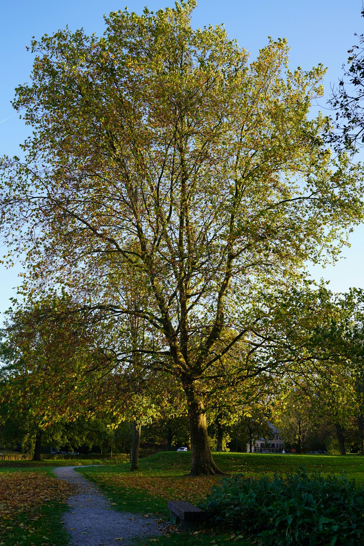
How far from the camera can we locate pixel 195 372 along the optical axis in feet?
59.2

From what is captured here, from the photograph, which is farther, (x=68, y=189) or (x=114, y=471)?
(x=114, y=471)

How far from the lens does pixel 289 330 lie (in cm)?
1566

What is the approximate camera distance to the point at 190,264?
51.5 ft

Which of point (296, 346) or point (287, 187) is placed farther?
point (287, 187)

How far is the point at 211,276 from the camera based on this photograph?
653 inches

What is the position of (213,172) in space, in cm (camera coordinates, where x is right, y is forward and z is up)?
(138, 1933, 444)

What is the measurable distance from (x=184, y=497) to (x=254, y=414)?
6390 mm

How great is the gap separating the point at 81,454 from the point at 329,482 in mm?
64487

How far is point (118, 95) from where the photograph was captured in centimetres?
1775

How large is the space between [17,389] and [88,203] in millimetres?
7619

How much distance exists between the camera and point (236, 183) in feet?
62.7

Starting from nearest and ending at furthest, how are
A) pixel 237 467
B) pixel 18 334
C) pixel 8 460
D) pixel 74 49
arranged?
pixel 18 334 → pixel 74 49 → pixel 237 467 → pixel 8 460

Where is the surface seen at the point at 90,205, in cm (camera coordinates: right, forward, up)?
(-376, 1795, 279)

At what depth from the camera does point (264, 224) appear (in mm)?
16031

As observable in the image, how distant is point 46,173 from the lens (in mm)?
17094

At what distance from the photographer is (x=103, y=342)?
664 inches

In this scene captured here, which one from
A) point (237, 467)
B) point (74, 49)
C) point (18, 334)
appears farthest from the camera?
point (237, 467)

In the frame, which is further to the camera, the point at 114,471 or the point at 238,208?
the point at 114,471

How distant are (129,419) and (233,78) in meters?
17.2

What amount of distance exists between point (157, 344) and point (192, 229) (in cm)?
500

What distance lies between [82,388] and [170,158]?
1053 cm

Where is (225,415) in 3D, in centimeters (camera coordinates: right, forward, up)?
(239, 2414, -787)
